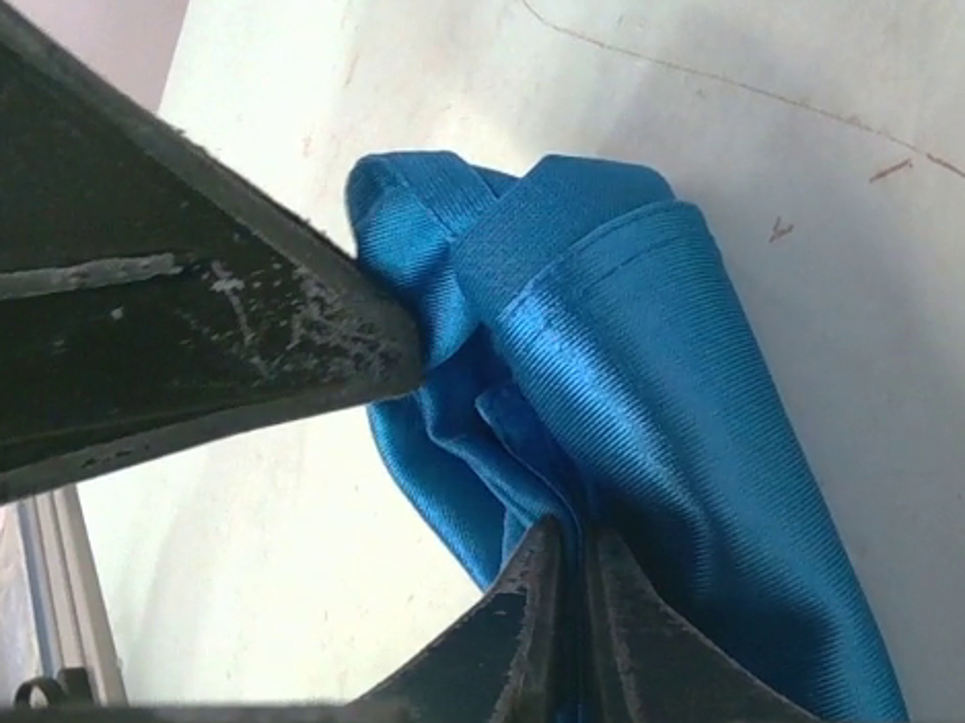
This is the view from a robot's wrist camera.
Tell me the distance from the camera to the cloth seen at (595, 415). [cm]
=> Approximately 11.6 centimeters
